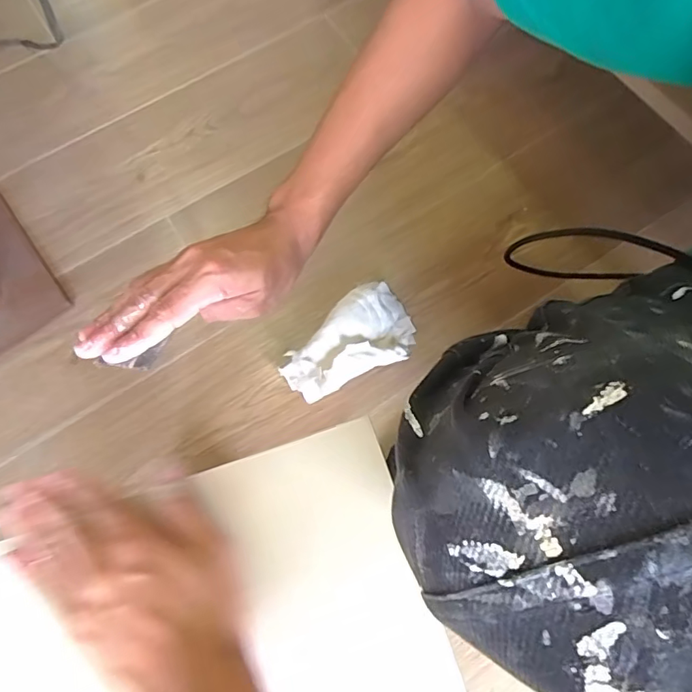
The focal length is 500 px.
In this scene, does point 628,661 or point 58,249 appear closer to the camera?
point 628,661

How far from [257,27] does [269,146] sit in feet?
0.836

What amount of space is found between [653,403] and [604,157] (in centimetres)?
73.6

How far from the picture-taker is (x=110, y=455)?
0.617 metres

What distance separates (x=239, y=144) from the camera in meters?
0.750

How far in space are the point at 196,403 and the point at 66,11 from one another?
72.5 cm

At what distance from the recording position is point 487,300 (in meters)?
0.666

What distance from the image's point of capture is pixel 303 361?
60.4 centimetres

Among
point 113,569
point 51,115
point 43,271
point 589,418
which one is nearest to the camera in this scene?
point 589,418

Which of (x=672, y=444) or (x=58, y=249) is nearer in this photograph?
(x=672, y=444)

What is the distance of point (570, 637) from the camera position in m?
0.139

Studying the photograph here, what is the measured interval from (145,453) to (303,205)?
0.394 m

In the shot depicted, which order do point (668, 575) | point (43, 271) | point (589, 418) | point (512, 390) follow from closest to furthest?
point (668, 575) < point (589, 418) < point (512, 390) < point (43, 271)

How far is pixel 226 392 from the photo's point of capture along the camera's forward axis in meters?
0.634

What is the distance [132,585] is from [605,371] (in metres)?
0.254

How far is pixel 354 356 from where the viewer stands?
0.612 metres

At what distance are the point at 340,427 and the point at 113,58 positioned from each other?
0.810 meters

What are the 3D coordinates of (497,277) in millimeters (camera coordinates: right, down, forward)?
(206, -93, 674)

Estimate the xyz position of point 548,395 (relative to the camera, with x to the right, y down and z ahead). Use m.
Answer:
(0.069, 0.017, 0.169)

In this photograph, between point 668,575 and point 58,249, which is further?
point 58,249

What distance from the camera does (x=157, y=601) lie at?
0.859 feet

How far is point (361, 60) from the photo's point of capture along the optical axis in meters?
0.377

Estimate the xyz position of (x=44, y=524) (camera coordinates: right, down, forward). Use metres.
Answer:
(-0.184, 0.109, 0.304)
